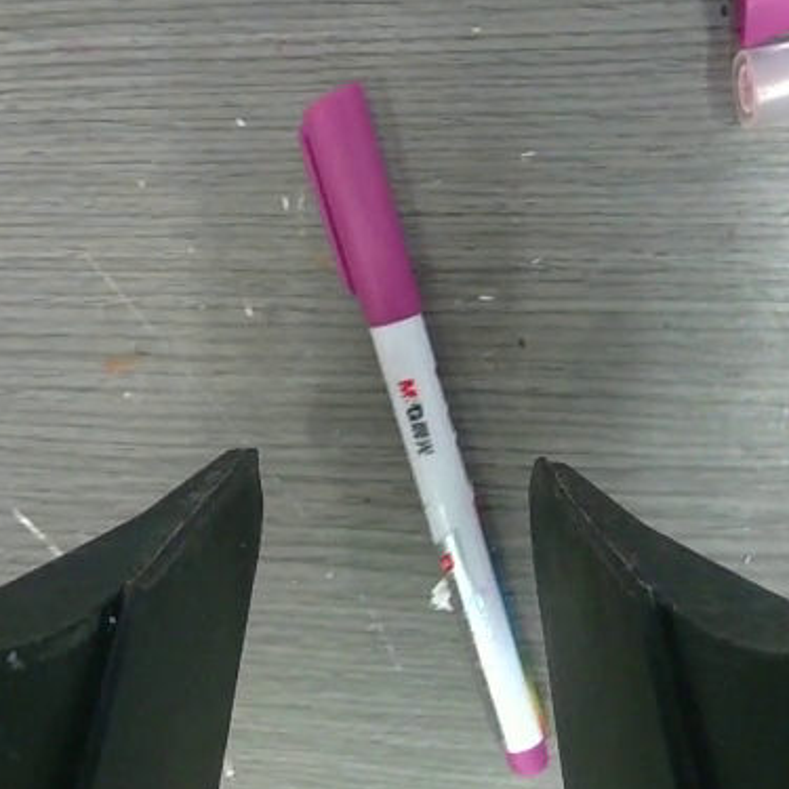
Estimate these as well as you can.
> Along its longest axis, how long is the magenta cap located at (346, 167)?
0.04 m
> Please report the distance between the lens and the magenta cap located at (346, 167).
0.15 m
